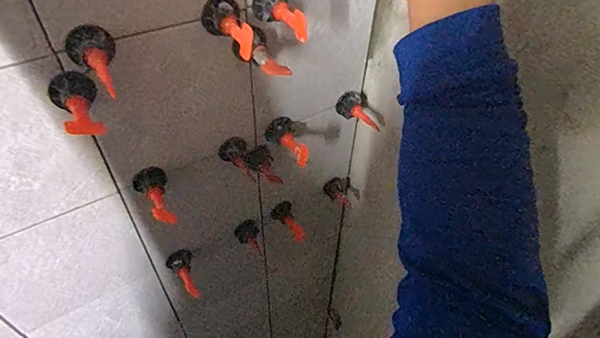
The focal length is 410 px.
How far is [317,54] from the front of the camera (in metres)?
0.427

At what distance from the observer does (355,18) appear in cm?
41.9

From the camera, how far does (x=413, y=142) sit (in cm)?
30.8

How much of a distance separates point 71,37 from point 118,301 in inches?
13.53

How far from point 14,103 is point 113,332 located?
36.3cm

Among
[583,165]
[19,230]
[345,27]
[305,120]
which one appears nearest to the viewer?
[583,165]

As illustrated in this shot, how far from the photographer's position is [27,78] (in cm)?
29.0

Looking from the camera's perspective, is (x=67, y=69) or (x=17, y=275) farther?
(x=17, y=275)

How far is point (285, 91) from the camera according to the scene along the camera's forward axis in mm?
434

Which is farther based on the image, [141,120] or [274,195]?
[274,195]

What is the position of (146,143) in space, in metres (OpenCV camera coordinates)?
(-0.145, -0.024, 0.381)

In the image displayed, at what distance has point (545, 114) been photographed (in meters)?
0.324

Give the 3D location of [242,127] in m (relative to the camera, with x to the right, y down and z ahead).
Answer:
(-0.061, -0.044, 0.431)

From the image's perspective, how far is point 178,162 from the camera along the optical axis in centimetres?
41.7

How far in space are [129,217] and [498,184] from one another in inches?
13.82

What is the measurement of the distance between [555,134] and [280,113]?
262mm

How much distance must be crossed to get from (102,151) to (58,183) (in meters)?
0.047

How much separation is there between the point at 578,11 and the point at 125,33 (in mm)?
324

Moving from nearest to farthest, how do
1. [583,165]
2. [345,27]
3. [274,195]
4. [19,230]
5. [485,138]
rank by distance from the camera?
[485,138] → [583,165] → [19,230] → [345,27] → [274,195]

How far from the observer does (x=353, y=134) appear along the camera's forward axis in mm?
559

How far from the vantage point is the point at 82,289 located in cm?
45.9

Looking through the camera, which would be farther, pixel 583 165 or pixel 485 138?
pixel 583 165

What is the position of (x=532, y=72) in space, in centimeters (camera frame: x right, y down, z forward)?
(18.3, -7.6, 31.9)
